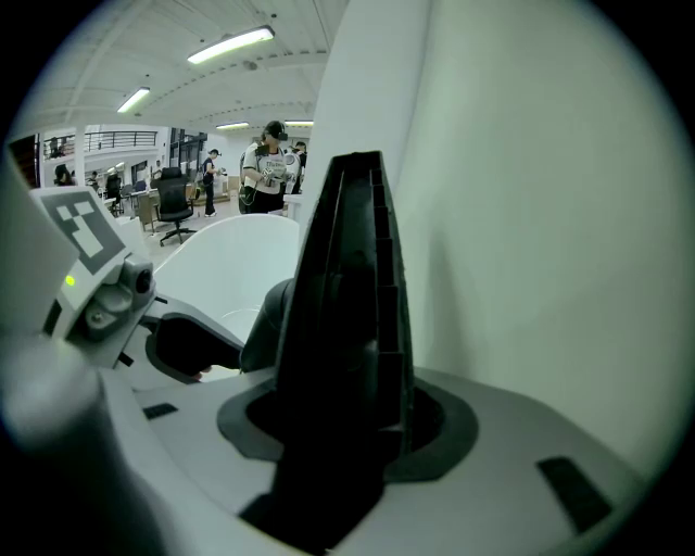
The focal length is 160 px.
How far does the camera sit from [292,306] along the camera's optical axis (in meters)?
0.08

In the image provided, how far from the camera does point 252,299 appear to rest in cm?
94.5

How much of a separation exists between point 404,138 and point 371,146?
0.07m

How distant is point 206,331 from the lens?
12.4cm

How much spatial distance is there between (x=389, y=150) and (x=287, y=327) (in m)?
0.36

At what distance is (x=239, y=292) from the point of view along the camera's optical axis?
3.006 ft

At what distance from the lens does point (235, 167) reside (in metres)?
4.88

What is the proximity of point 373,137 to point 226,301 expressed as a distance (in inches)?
43.01

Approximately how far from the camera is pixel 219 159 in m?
4.51

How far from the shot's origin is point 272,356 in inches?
4.18

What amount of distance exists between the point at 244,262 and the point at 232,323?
380 mm

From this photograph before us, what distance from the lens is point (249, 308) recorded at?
37.05 inches

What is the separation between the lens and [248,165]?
147.1 cm

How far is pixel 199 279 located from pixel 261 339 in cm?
95.6

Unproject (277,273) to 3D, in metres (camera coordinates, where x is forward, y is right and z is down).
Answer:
(0.948, -0.430, -0.037)

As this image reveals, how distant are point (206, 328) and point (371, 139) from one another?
0.40 m

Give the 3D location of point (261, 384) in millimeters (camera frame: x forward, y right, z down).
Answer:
(64, -41, 50)

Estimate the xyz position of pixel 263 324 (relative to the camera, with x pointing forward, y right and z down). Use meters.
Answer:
(0.107, -0.061, 0.032)
